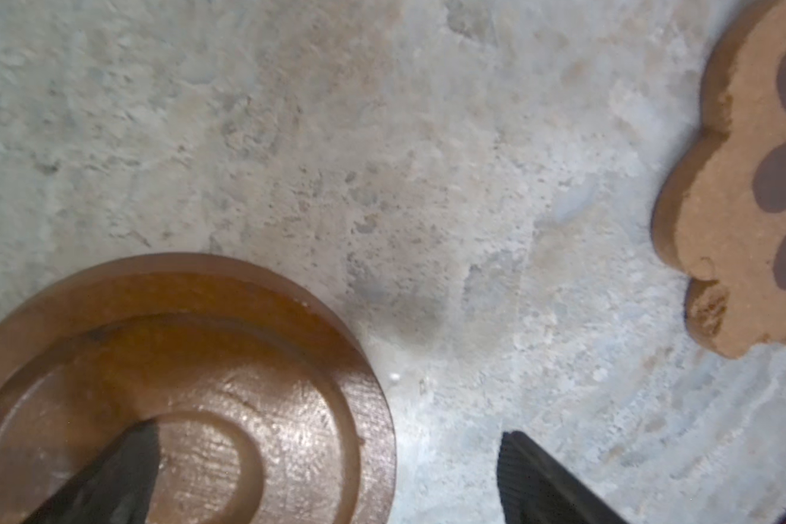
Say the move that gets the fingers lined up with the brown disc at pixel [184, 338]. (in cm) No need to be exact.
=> left 3 centimeters, then up 2 centimeters
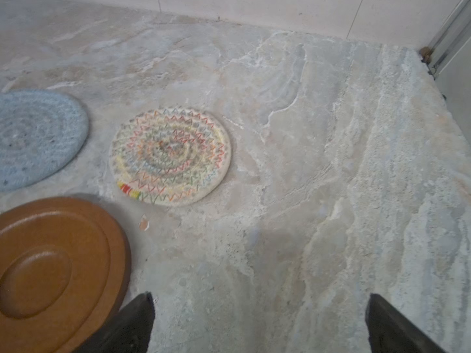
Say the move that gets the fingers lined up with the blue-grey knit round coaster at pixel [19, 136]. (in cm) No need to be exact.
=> left 21 centimeters, then up 3 centimeters
